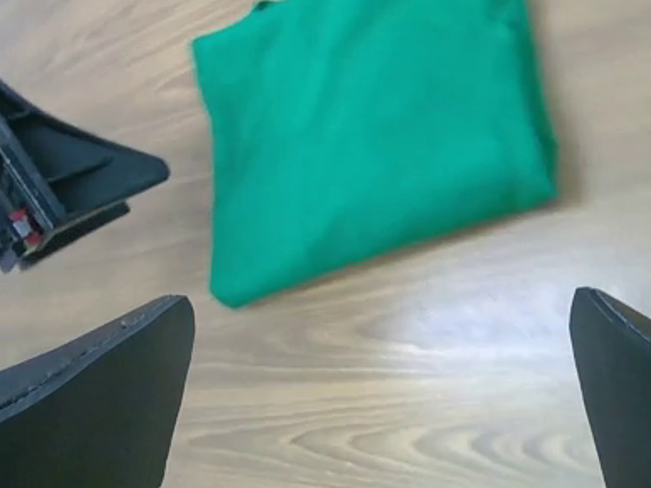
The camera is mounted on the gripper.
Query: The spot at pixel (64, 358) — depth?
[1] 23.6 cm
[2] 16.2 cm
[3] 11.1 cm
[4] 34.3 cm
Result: 3
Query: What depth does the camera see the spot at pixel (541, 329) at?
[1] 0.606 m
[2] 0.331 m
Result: 2
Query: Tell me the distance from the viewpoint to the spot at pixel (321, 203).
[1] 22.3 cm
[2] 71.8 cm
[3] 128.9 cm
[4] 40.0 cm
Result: 4
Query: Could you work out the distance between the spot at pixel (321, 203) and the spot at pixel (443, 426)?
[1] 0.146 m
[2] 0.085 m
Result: 1
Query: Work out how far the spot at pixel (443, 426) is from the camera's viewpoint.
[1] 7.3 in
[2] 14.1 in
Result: 2
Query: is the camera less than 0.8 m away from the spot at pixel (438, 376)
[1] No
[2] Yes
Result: 2
